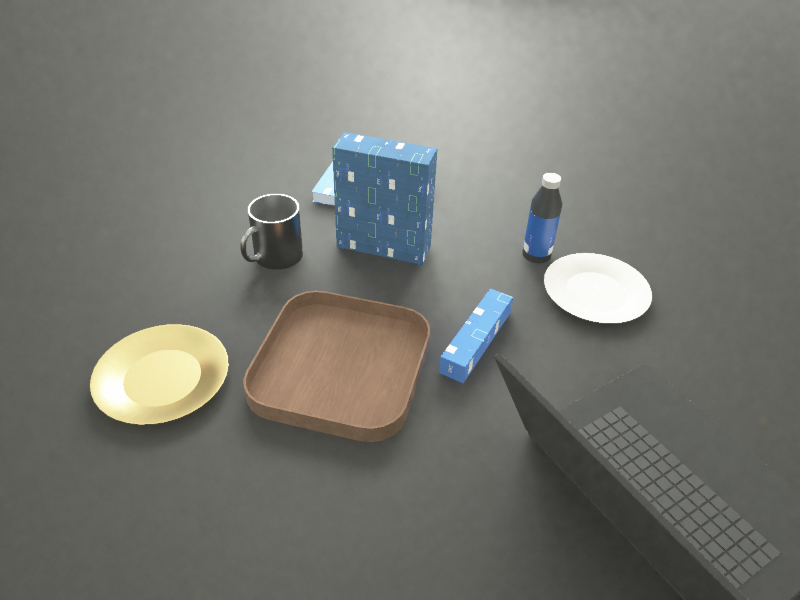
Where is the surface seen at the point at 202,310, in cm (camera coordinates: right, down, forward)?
(-32.4, 1.7, 114.2)

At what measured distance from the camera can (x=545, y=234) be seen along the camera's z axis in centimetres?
121.1

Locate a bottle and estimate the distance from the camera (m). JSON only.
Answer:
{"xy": [543, 220], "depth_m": 1.192}

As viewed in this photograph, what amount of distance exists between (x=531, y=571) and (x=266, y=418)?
0.408m

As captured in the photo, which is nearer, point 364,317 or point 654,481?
point 654,481

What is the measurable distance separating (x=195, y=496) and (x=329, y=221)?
0.612m

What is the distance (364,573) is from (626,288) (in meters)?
0.671

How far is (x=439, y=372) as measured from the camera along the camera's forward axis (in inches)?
41.40

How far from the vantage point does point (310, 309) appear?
1146mm

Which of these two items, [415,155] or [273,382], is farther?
[415,155]

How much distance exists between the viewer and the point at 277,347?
108.0cm

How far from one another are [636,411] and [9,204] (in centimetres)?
120.0

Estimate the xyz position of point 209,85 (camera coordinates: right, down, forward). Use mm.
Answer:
(-478, -538, 1746)

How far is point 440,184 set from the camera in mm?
1438

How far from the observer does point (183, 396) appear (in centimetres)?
100.2

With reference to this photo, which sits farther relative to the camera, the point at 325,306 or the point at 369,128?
the point at 369,128

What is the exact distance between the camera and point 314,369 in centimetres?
104.8

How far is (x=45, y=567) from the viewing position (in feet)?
2.669
